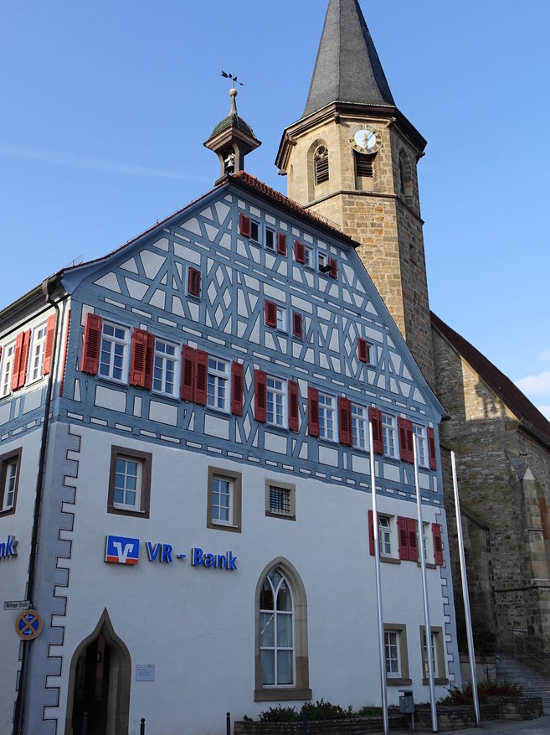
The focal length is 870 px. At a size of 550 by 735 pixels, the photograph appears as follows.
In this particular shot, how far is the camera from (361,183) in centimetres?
3259

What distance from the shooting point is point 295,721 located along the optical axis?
1606cm

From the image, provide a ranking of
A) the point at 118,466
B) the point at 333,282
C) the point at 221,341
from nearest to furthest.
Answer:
the point at 118,466 < the point at 221,341 < the point at 333,282

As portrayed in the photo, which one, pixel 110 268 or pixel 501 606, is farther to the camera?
pixel 501 606

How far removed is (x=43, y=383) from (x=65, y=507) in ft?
8.06

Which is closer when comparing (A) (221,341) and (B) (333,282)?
(A) (221,341)

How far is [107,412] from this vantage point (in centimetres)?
1584

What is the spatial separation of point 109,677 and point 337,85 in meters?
26.1

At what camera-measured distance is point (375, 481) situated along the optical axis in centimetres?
2083

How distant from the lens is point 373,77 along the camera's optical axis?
35278 millimetres

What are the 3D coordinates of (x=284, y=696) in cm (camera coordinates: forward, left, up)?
(1724, -18, -656)

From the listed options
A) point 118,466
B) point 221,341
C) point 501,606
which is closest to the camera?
point 118,466

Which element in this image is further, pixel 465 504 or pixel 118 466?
pixel 465 504

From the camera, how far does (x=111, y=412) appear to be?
52.2 ft

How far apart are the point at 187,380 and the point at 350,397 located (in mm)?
5653

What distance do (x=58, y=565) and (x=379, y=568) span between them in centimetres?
691

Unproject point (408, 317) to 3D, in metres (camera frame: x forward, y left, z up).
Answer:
(31.44, -4.80, 1.81)

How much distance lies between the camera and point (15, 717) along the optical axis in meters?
13.4

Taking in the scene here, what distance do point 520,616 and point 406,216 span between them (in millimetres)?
14994

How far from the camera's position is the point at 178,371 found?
17.4 metres

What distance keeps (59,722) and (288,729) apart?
402 centimetres

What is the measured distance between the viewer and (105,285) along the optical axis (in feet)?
54.6

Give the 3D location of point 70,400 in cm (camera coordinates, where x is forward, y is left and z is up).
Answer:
(1533, 364, -58)
